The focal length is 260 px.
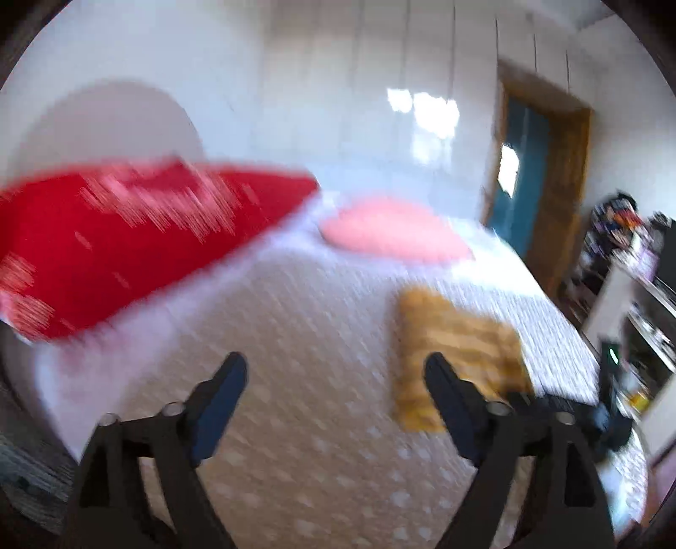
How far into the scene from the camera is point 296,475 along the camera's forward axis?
0.211 metres

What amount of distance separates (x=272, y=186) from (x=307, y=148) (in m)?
1.664

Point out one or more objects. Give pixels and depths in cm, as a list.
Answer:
- bedspread (296, 338): 41.4 cm
- pink pillow (393, 232): 65.9 cm
- red pillow (127, 241): 34.6 cm

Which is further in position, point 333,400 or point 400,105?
point 400,105

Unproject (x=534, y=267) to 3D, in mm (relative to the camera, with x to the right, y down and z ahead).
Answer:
(2524, -205, 2603)

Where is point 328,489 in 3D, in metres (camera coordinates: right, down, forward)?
(-0.008, 0.206, 0.201)

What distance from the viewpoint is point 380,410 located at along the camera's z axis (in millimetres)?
302

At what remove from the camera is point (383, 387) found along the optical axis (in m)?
0.340

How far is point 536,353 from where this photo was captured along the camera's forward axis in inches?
16.30

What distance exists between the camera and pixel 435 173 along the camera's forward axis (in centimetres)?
209.5

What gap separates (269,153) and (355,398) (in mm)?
2479

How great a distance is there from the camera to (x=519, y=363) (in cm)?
30.3

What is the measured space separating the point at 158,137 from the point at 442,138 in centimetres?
221.4

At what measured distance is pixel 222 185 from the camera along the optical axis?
1.914 ft

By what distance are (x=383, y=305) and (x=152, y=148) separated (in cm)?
149.4

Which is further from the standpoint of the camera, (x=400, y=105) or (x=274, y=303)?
(x=400, y=105)

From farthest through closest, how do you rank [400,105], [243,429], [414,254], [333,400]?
[400,105], [414,254], [333,400], [243,429]

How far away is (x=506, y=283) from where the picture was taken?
73.3 cm
